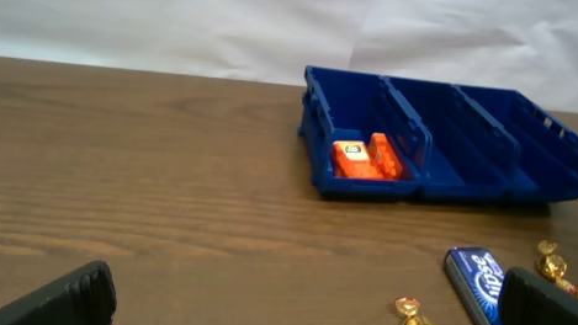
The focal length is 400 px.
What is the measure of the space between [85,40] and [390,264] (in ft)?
1.627

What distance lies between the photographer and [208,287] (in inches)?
11.73

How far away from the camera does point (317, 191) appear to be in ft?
1.358

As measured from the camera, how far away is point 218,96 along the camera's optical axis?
554 millimetres

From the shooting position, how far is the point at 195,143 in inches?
17.74

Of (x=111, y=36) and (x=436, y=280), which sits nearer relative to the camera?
(x=436, y=280)

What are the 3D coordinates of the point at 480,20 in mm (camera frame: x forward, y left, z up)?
(593, -293, 218)

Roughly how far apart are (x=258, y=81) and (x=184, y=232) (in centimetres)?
33.3

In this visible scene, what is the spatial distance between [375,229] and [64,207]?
0.274 metres

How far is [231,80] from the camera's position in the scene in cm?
60.5

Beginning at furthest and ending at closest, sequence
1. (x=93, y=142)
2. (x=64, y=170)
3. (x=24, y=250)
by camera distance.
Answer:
1. (x=93, y=142)
2. (x=64, y=170)
3. (x=24, y=250)

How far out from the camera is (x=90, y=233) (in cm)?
32.3

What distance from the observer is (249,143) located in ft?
1.539

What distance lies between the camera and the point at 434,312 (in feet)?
1.019

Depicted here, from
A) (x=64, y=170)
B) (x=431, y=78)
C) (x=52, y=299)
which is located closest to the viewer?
(x=52, y=299)

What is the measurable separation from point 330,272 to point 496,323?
124 millimetres

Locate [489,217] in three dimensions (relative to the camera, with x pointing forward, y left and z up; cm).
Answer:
(42.3, -21.5, -5.8)

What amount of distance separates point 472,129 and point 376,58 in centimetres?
21.4

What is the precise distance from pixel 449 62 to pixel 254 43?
0.314 metres

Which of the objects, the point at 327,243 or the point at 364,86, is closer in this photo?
the point at 327,243

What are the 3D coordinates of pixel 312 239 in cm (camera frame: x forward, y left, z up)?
(35.6, -2.1, -6.7)

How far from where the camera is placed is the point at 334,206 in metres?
0.399
